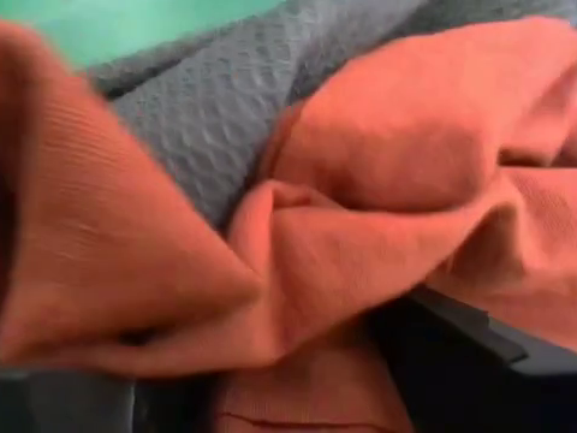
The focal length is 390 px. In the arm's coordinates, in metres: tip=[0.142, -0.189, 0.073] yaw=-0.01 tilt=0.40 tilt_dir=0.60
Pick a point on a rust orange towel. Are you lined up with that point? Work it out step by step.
Rust orange towel: pixel (350, 241)
Spot straight below the gripper: (294, 284)
Offset right in the picture ≈ -0.009 m (measured in the arm's xy plane; from this camera angle, the point appears right of the landing spot)
Offset up in the picture ≈ 0.021 m
Picture right, in the arm's axes = (cos(yaw), sin(yaw)) = (cos(-0.01), sin(-0.01)) = (1.000, -0.010)
Picture up, in the arm's axes = (-sin(yaw), cos(yaw)) = (0.010, 1.000)
Move = offset right × picture right + offset up × picture up = -0.009 × (1.000, -0.010) + 0.021 × (0.010, 1.000) = (-0.009, 0.021) m
Goal = tip + move = (0.142, -0.189) + (-0.009, 0.021) = (0.133, -0.168) m
Distance to move = √((-0.009)² + 0.021²) = 0.023 m
Lined up (within 0.02 m)? 0.023 ≥ 0.02, so no
